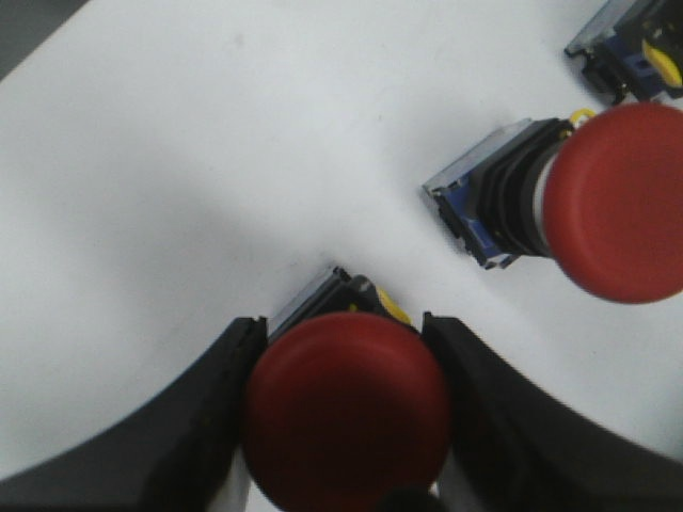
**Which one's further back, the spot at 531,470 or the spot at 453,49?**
the spot at 453,49

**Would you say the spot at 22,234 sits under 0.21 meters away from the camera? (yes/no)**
yes

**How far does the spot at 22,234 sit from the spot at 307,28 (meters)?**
0.103 meters

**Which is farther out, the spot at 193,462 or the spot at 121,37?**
the spot at 121,37

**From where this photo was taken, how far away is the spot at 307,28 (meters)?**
0.161 meters

